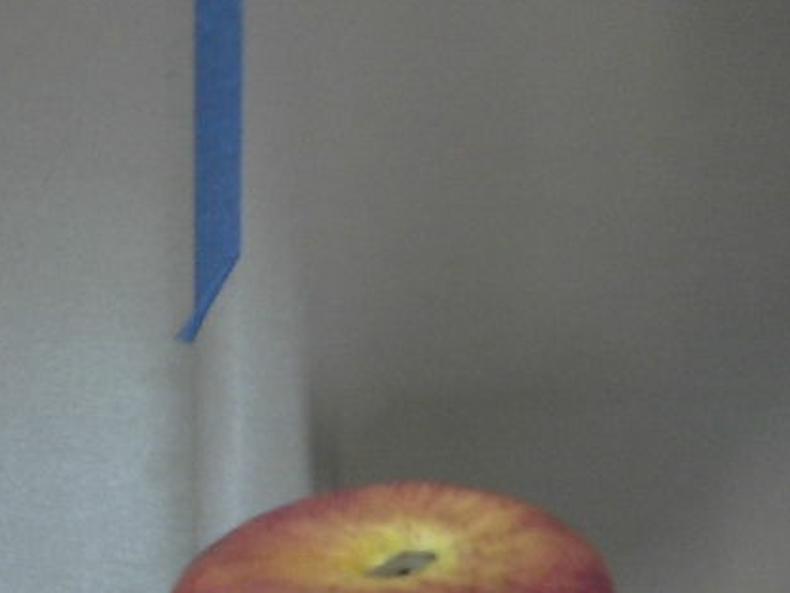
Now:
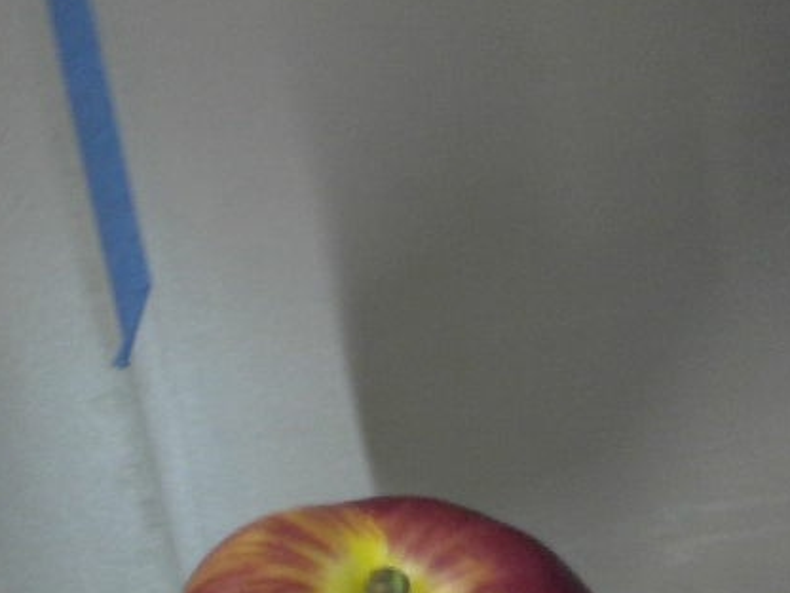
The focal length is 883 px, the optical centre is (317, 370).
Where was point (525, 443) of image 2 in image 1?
[611, 509]
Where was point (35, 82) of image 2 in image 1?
[165, 15]
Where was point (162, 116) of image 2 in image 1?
[295, 78]
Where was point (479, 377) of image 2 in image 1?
[577, 426]
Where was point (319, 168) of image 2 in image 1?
[453, 166]
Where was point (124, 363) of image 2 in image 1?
[189, 337]
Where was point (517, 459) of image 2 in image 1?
[600, 525]
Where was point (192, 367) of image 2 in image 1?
[264, 358]
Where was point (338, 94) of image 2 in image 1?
[491, 91]
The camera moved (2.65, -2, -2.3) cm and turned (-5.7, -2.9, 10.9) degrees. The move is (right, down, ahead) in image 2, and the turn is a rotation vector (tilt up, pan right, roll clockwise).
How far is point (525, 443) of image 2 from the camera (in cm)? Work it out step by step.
Match in image 1: (611, 509)
Lens distortion: small
With the camera's turn undone = (611, 509) rotated by (5.7, 2.9, -10.9) degrees = (672, 360)
Disparity in x = 672 − 525 = 147 px
Pixels from centre = 672 − 317 = 355 px
Depth = (focal length × move right − pixels from centre × move ahead) ÷ disparity = (883 × 2.65 − 355 × (-2.3)) ÷ 147 = (2339.95 − (-816.5)) ÷ 147 = 3156.45 ÷ 147 = 21.5 cm
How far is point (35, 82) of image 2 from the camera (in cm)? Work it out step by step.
Match in image 1: (165, 15)
Lens distortion: small
With the camera's turn undone = (165, 15) rotated by (5.7, 2.9, -10.9) degrees = (130, -54)
Disparity in y = -54 − 82 = -136 px
Pixels from centre = -54 − 370 = -424 px
Depth = (focal length × move down − pixels from centre × move ahead) ÷ disparity = (883 × (-2) − (-424) × (-2.3)) ÷ (-136) = (-1766 − 975.2) ÷ (-136) = -2741.2 ÷ (-136) = 20.2 cm
